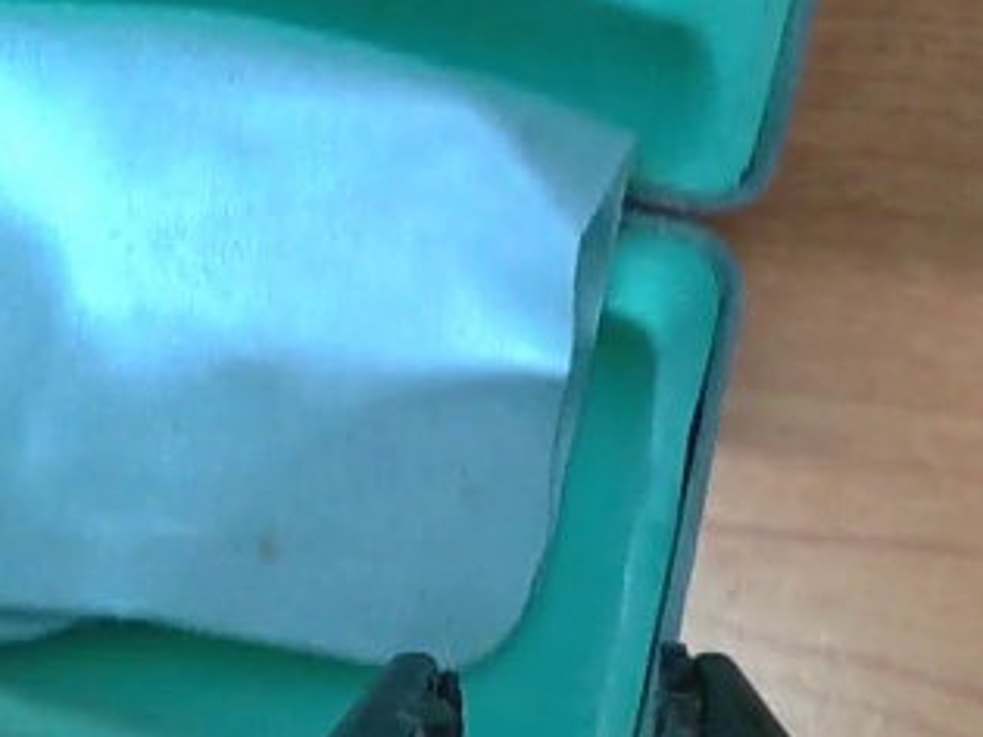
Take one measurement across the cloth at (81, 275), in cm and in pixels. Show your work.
True size ≈ 6.0 cm
Endpoints: (69, 619), (92, 10)
Size in the image = √((92 - 69)² + (619 - 10)²) = 609 px
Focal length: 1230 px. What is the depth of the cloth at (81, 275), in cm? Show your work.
Depth = focal length × true size / size in the image = 1230 × 6.0 / 609 = 12.1 cm
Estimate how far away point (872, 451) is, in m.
0.138
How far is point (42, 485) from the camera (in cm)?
12.0
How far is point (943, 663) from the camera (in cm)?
14.1
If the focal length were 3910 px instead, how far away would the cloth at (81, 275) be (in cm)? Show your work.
Depth = focal length × true size / size in the image = 3910 × 6.0 / 609 = 38.5 cm
